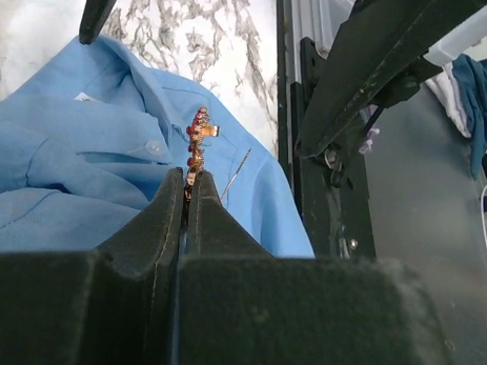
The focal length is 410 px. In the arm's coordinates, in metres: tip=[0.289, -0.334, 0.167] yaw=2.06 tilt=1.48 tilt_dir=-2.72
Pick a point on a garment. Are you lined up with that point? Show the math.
Garment: pixel (81, 146)
Where the gripper would land, going straight down: (52, 266)
Gap right in the image ≈ -0.020 m (measured in the arm's xy plane; from this camera angle, the point appears right of the landing spot)
Gap up in the image ≈ 0.040 m
Image right, in the arm's axes = (cos(yaw), sin(yaw)) = (cos(2.06), sin(2.06)) = (-0.470, 0.883)
Image up, in the arm's axes = (-sin(yaw), cos(yaw)) = (-0.883, -0.470)
Move = gap right · image right + gap up · image up = -0.020 · (-0.470, 0.883) + 0.040 · (-0.883, -0.470) = (-0.026, -0.036) m
New position = tip + move = (0.289, -0.334) + (-0.026, -0.036) = (0.263, -0.370) m
Distance to move = √((-0.026)² + (-0.036)²) = 0.044 m
Lined up (within 0.02 m)? 0.044 ≥ 0.02, so no
